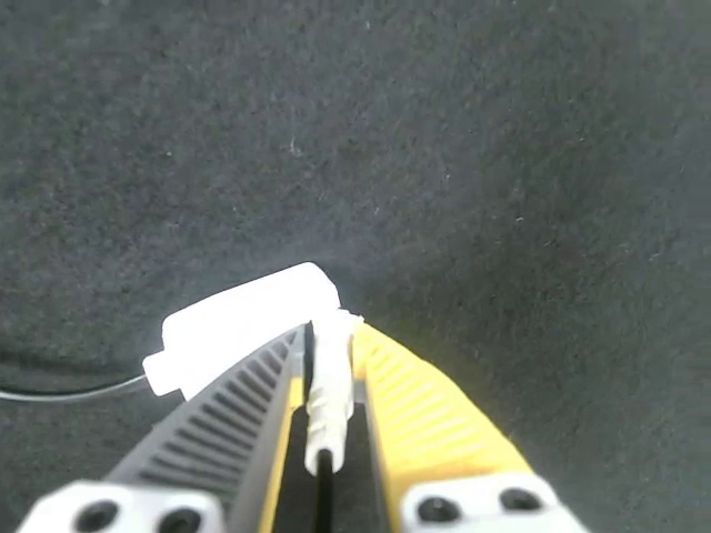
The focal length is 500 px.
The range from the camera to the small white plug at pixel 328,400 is 4.5 inches.
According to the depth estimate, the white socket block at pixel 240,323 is 5.7 inches from the camera.
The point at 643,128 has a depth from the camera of 6.3 inches.
